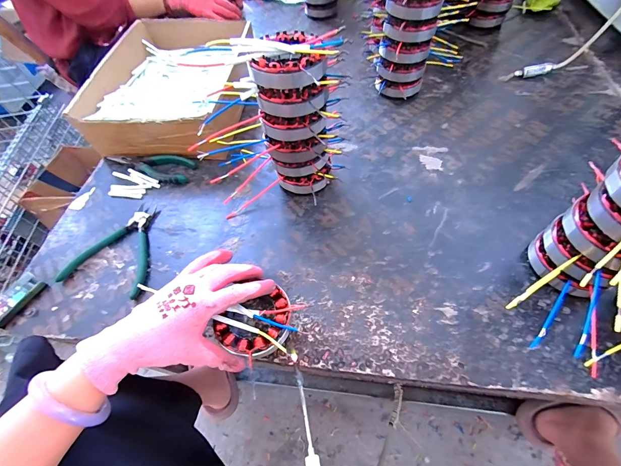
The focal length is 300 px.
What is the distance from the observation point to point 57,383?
25.0cm

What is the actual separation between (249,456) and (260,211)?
25.68 inches

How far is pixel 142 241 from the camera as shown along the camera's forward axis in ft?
1.40

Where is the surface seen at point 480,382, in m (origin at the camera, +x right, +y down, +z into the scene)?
(0.175, 0.154, 0.307)

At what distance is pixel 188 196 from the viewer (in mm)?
473

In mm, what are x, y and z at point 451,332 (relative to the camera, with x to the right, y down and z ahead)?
(159, 112, 336)

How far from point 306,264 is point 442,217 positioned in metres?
0.21

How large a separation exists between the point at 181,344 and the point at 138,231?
227 millimetres

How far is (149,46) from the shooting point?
2.049 ft

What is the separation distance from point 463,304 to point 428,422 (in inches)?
21.85

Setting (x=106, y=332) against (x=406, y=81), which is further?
(x=406, y=81)

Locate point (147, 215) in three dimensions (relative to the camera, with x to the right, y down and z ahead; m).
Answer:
(-0.245, -0.026, 0.450)

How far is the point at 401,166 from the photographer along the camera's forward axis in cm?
48.3

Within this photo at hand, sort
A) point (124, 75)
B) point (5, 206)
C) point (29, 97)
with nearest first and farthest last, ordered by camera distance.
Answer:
point (124, 75), point (5, 206), point (29, 97)

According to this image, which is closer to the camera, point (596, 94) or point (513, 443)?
point (596, 94)

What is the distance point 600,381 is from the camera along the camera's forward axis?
300 mm

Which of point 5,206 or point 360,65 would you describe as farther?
point 5,206

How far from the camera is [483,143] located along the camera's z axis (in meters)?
0.50

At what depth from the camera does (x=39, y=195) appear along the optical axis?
0.90 meters

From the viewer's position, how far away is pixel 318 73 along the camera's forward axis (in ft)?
1.05

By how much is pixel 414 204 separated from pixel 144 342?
376 millimetres

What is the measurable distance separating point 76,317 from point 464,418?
84.1 centimetres

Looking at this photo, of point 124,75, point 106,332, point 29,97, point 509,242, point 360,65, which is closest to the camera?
point 106,332
